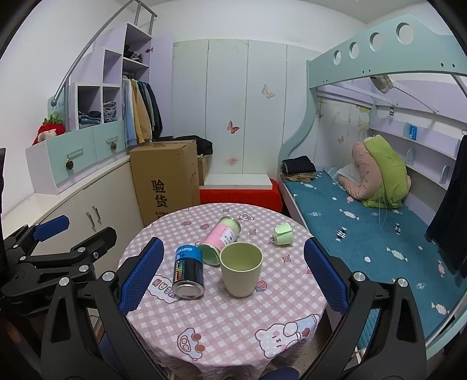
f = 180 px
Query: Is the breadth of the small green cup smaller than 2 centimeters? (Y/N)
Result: N
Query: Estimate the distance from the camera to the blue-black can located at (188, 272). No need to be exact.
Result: approximately 32 centimeters
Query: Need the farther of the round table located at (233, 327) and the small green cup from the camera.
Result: the small green cup
